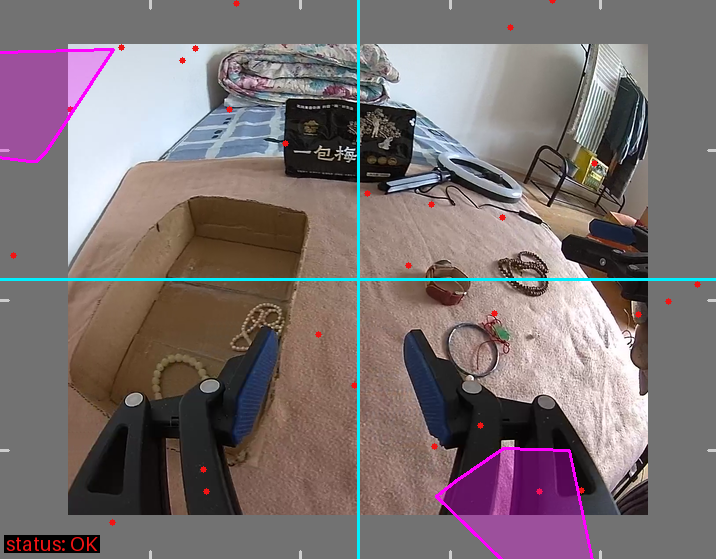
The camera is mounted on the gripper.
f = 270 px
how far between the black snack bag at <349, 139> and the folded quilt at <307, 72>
Looks like 71.7 centimeters.
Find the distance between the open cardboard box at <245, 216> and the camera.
Its depth is about 29.7 centimeters.
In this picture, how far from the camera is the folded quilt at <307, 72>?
82.7 centimeters from the camera.
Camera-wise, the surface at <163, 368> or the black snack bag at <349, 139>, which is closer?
I'd say the surface at <163, 368>.
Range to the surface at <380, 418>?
It's about 21.6 centimeters away.
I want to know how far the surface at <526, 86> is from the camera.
The depth is 133.7 centimeters.
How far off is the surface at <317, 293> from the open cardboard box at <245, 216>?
Looks like 12.6 centimeters.
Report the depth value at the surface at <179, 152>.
51.7 centimeters from the camera.
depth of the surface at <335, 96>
Looks like 94.1 centimeters.
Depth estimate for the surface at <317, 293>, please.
Its depth is about 29.8 centimeters.
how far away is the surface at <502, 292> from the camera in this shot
Its depth is about 35.3 centimeters.
